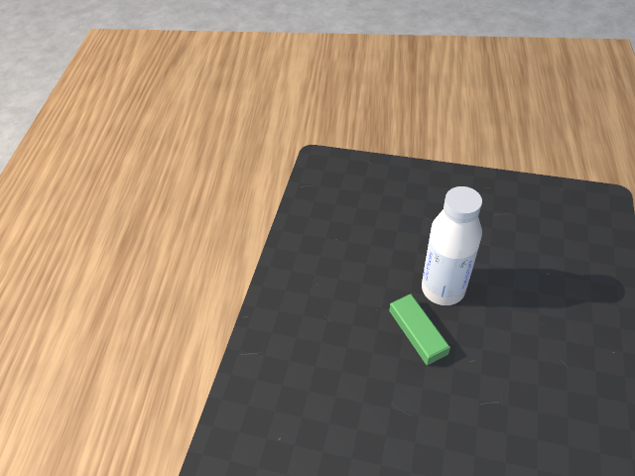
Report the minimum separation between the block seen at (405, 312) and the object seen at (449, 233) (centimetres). 1.8
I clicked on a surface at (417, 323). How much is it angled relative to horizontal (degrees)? 0
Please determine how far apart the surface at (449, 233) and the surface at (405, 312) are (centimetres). 9.8
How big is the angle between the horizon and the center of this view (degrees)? 52
